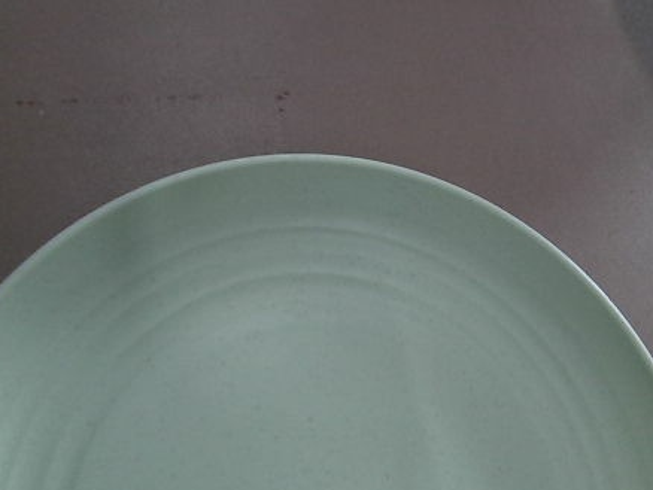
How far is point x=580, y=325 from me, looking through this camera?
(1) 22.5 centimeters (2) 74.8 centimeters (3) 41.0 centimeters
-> 1
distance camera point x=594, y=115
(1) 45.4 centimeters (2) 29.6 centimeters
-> 2
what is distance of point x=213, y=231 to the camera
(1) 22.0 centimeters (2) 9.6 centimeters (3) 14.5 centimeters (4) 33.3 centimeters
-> 1
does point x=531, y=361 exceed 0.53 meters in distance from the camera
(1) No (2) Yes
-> 1
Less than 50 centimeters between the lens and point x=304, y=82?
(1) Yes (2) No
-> 1
